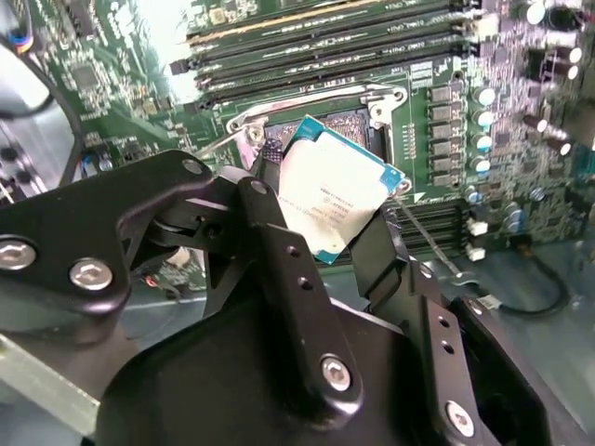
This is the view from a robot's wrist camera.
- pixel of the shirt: Not visible.
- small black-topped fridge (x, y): Not visible.
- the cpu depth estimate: 14.4 centimetres.
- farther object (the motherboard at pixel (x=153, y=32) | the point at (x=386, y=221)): The motherboard at pixel (x=153, y=32).
